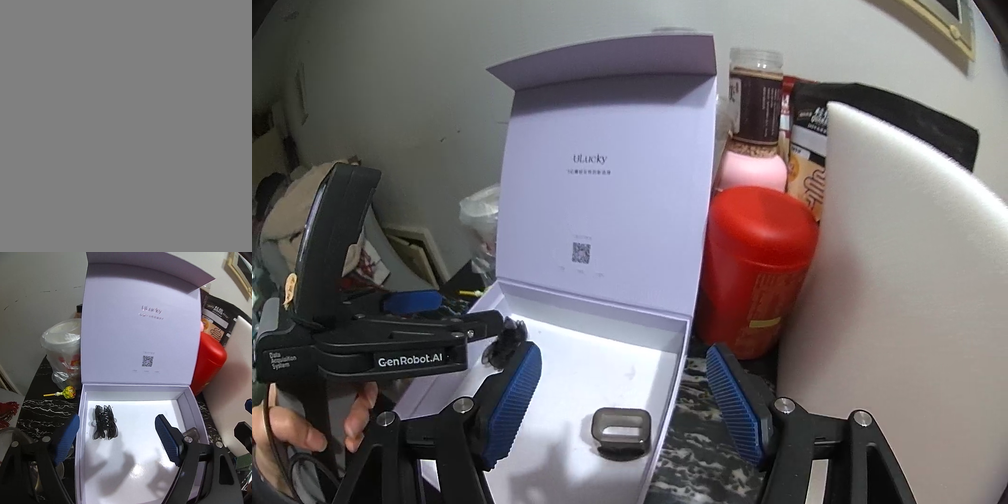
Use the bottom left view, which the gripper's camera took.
**Question:** I want the one farther from the camera, pixel (106, 335) or the dark marbled table at (43, 411). Return JSON.
**Answer:** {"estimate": "dark marbled table at (43, 411)"}

**Question:** What depth would a depth sensor at the camera report for pixel (154, 370)? [cm] Return JSON.
**Answer:** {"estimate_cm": 21.1}

**Question:** How long would a straight line from the dark marbled table at (43, 411) to pixel (162, 311) be? [cm] Return JSON.
**Answer:** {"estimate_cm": 30.7}

**Question:** Pixel (162, 311) or pixel (161, 380): which one is farther away from the camera? Return JSON.
**Answer:** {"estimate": "pixel (161, 380)"}

**Question:** How distant is pixel (106, 335) from pixel (154, 370)? [cm] Return JSON.
**Answer:** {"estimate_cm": 10.3}

